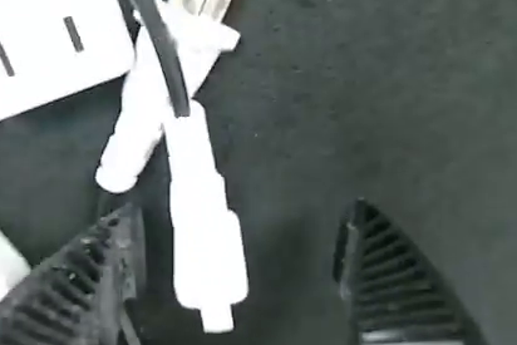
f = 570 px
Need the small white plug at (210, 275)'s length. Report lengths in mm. I'd say 49 mm.
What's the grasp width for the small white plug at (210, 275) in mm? 14 mm, roughly.
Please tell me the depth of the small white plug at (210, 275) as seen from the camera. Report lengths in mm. Around 120 mm.
